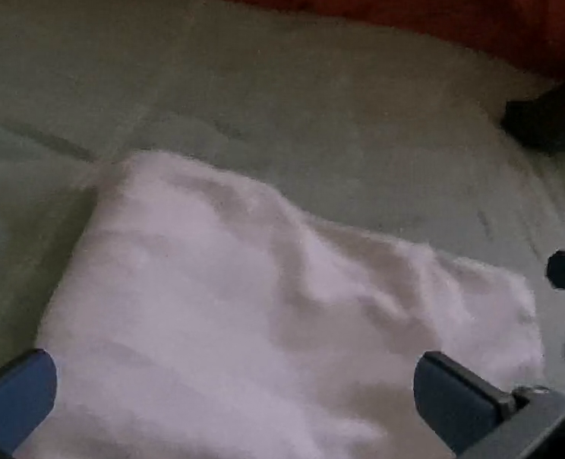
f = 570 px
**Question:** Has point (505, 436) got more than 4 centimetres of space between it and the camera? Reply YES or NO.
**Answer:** YES

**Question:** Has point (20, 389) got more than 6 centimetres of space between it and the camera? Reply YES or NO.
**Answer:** YES

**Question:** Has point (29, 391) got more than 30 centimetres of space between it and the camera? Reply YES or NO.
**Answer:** NO

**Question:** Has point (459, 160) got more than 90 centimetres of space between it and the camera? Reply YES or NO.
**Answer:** NO

